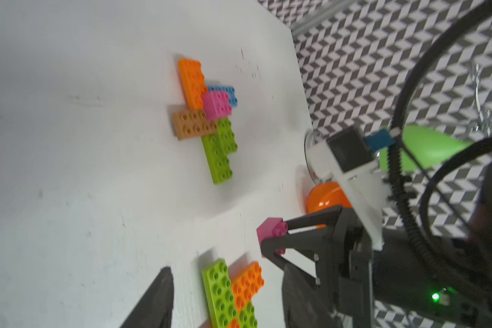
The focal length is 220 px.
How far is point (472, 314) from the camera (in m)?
0.14
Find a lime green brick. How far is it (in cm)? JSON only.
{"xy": [216, 281], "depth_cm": 25.8}
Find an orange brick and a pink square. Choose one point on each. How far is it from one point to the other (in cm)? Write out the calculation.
Orange brick: at (192, 75), depth ≈ 29.5 cm
Pink square: at (216, 106), depth ≈ 29.3 cm
Offset in the image plane ≈ 5.0 cm
Depth offset = 29.5 − 29.3 = 0.2 cm
Straight-line distance = √(offset in the image plane² + depth offset²) = √(5.0² + 0.2²) = 5.0 cm
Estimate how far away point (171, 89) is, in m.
0.29
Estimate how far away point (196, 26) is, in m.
0.36
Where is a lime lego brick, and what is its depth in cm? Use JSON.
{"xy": [225, 134], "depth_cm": 31.9}
